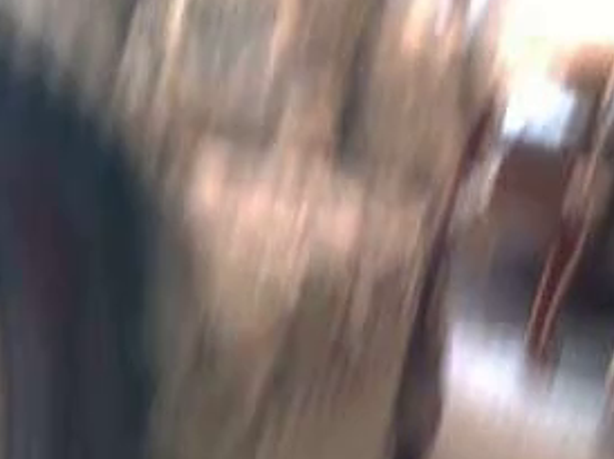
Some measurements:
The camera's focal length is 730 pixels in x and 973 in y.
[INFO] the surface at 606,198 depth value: 5.4 ft.
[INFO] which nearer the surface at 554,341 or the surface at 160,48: The surface at 160,48.
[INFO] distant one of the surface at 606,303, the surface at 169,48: The surface at 606,303.
